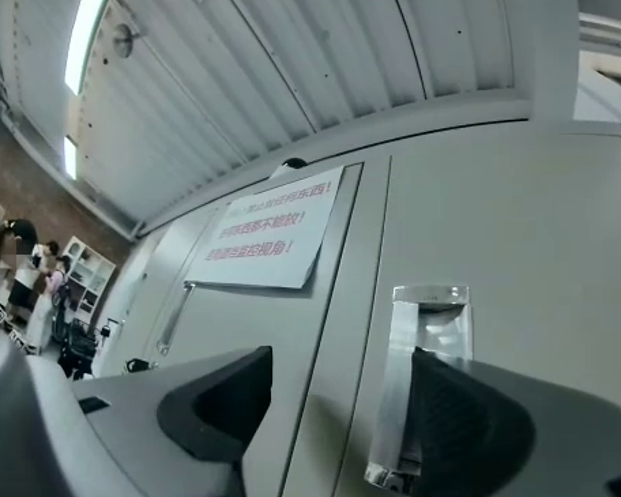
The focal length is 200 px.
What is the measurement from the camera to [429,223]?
5.30 inches

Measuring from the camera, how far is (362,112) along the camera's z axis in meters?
1.09

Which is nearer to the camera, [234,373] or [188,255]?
[234,373]

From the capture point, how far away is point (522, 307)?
7.4 centimetres

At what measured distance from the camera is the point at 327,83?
3.289 feet

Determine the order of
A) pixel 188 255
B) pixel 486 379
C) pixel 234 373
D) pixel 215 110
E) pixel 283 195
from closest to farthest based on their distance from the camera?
1. pixel 486 379
2. pixel 234 373
3. pixel 283 195
4. pixel 188 255
5. pixel 215 110

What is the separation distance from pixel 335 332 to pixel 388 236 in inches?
3.19

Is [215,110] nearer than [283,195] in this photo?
No

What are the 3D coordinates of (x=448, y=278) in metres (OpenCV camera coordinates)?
(0.084, 0.019, 0.108)

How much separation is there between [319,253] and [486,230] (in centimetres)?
13.0

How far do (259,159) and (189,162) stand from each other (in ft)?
2.89

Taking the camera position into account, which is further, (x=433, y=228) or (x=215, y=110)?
(x=215, y=110)

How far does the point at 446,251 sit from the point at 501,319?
55 mm

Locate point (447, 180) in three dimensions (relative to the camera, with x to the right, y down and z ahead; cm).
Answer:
(11.4, -5.8, 14.5)

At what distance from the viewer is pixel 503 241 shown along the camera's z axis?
0.10 meters

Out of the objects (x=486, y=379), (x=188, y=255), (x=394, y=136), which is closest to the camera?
(x=486, y=379)

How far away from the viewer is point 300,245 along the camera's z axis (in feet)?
0.63

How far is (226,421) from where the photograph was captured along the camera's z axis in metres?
0.06

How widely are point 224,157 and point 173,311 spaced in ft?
5.97

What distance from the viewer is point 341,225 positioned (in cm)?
18.2

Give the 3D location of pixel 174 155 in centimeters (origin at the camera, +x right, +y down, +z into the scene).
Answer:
(-141.5, -93.7, 186.7)

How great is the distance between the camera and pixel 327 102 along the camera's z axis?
3.628ft

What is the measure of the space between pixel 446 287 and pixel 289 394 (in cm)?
12.1
